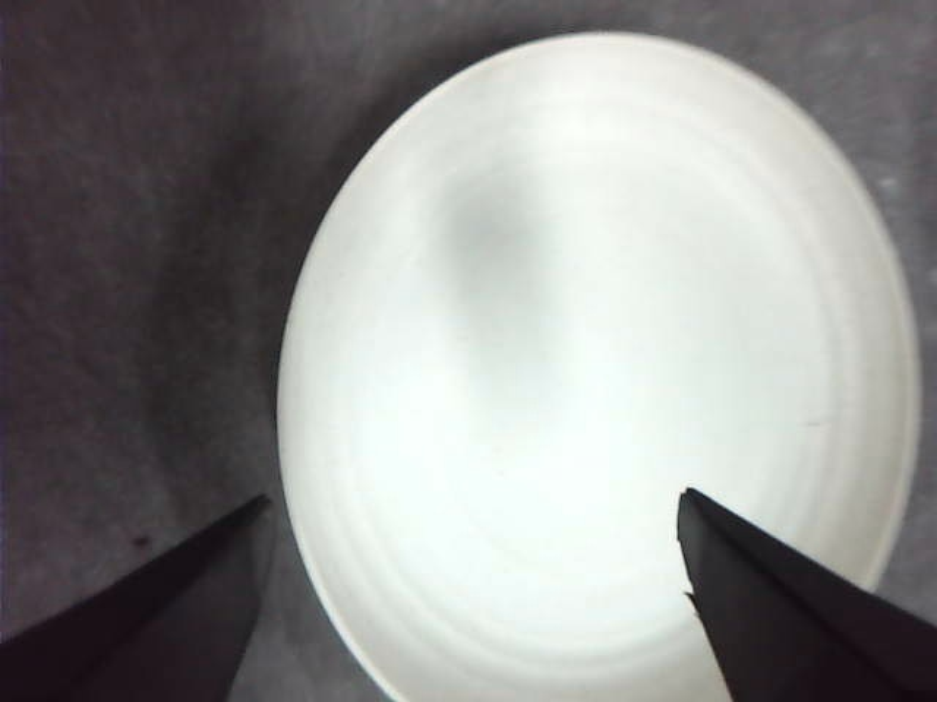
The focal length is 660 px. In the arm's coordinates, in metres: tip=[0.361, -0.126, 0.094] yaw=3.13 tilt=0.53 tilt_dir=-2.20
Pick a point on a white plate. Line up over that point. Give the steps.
White plate: at (600, 285)
Going straight down, the gripper lands at: (407, 473)
Offset right in the picture ≈ 0.061 m
Offset up in the picture ≈ 0.056 m
Picture right, in the arm's axes = (cos(yaw), sin(yaw)) = (cos(3.13), sin(3.13)) = (-1.000, 0.012)
Picture up, in the arm's axes = (-sin(yaw), cos(yaw)) = (-0.012, -1.000)
Move = offset right * picture right + offset up * picture up = 0.061 * (-1.000, 0.012) + 0.056 * (-0.012, -1.000) = (-0.062, -0.055) m
Goal = tip + move = (0.361, -0.126) + (-0.062, -0.055) = (0.299, -0.181) m
Distance to move = sqrt((-0.062)^2 + (-0.055)^2) = 0.083 m
Lined up to begin with (within 0.02 m)? 0.083 >= 0.02, so no
